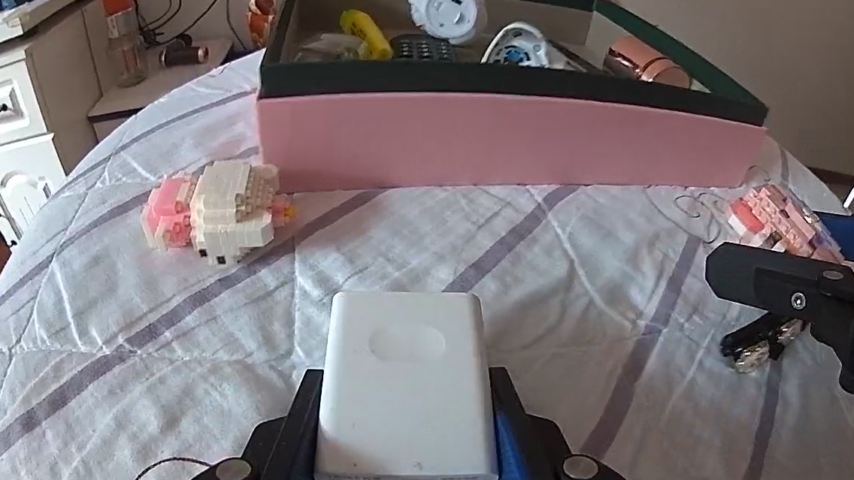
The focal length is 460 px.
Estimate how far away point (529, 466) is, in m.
0.076
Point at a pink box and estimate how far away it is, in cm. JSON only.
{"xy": [326, 142], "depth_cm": 18.3}
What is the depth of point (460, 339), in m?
0.108
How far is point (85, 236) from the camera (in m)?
0.164
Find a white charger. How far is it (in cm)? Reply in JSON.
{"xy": [405, 393], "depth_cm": 9.8}
